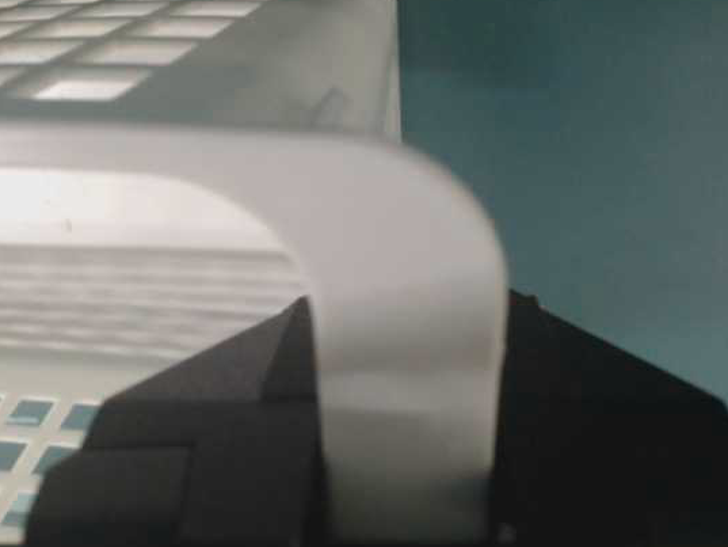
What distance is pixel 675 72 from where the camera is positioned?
17.7 cm

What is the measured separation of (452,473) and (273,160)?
0.125ft

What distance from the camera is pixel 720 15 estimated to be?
170mm

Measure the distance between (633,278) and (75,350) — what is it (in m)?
0.14

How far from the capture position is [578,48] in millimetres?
177

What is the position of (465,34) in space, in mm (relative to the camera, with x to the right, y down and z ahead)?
(21, -49, 180)

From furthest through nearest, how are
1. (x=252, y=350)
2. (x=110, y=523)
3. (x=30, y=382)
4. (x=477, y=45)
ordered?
(x=30, y=382), (x=477, y=45), (x=252, y=350), (x=110, y=523)

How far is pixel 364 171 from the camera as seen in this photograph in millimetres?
80

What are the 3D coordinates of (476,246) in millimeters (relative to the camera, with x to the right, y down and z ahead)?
(10, -3, 82)

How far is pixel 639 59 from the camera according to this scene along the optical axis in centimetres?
17.7

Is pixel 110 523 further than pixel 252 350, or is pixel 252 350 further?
pixel 252 350

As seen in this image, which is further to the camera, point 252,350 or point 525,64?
point 525,64

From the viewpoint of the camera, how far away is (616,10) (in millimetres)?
173

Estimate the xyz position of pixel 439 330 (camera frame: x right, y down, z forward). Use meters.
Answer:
(0.007, 0.006, 0.086)

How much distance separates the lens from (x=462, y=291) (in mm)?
84

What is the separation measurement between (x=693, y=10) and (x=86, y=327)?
16.1cm

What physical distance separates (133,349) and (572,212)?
0.381ft

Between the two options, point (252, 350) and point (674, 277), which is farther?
point (674, 277)

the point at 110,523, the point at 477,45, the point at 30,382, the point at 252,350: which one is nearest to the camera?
the point at 110,523

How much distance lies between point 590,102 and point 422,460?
0.371 ft

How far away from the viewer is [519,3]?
0.575 feet

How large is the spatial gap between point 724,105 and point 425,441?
0.12 metres

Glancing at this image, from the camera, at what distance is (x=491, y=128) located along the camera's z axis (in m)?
0.19
